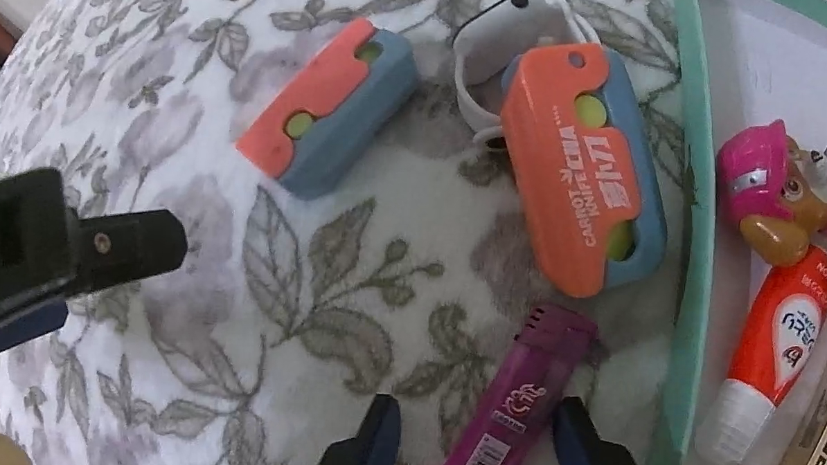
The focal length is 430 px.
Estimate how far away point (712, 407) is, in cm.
11.2
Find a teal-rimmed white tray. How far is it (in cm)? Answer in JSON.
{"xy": [699, 221], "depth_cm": 10.7}
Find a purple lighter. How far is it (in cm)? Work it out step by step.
Pixel: (508, 417)
Endpoints: (475, 411), (533, 445)
Span in pixels = √((533 − 475)² + (445 − 411)²) = 67 px
Real span ≈ 1.9 cm
Depth = focal length × real span / span in pixels = 430 × 1.9 / 67 = 12.2 cm
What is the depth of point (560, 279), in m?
0.113
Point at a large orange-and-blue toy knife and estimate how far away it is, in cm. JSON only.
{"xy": [584, 167], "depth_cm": 10.7}
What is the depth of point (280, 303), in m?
0.139
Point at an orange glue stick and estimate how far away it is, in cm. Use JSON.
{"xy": [770, 353], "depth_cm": 10.0}
